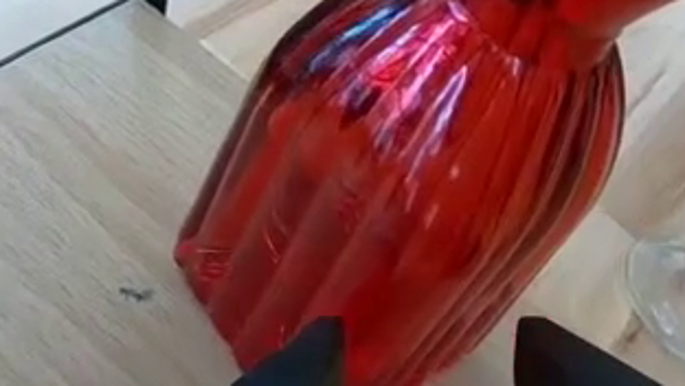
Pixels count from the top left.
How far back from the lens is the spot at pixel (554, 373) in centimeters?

About 8.6 centimetres from the camera.

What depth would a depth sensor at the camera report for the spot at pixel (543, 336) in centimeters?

9.5 centimetres, roughly.

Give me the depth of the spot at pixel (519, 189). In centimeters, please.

The camera is 10.7 centimetres from the spot at pixel (519, 189).

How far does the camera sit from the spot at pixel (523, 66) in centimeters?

About 10.3 centimetres from the camera.

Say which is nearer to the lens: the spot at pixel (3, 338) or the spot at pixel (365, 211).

I'd say the spot at pixel (365, 211).

